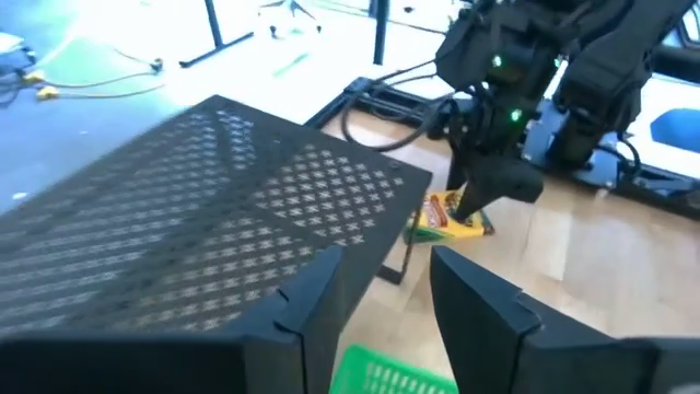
Tell me how far the end effector's fingertips are from the green basket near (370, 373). Answer: 21.1 cm
